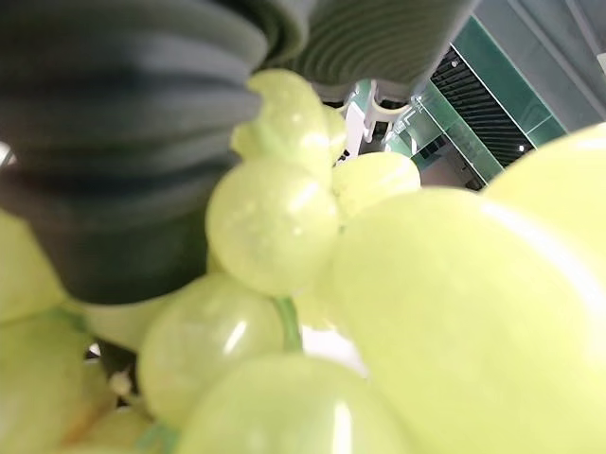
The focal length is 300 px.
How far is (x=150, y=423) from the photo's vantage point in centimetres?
6.6

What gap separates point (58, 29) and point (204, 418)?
70mm

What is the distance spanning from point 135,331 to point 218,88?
5.2 centimetres

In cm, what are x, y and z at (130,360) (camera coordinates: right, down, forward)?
(-3.5, 2.7, 6.7)

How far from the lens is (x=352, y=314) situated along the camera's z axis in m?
0.070

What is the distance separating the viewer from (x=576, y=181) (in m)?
0.068

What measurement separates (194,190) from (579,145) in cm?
9.3

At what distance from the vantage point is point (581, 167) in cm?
6.9

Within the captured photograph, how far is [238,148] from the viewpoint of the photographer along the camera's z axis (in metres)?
0.073

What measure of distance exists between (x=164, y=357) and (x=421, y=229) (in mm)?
62

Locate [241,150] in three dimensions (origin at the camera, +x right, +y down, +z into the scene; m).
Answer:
(-0.012, -0.022, 0.074)

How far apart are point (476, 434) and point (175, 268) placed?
6.6cm

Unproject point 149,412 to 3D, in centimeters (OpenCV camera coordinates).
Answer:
(-3.1, 3.8, 6.6)

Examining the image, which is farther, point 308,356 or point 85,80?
point 308,356

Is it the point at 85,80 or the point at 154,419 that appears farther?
the point at 154,419

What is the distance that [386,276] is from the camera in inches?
2.63

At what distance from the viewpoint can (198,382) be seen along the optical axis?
0.064m

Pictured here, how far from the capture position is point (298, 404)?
0.061m

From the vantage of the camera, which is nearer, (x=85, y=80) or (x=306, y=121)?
(x=85, y=80)

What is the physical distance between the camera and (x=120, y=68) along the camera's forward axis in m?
0.043

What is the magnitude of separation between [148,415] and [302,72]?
0.098 meters
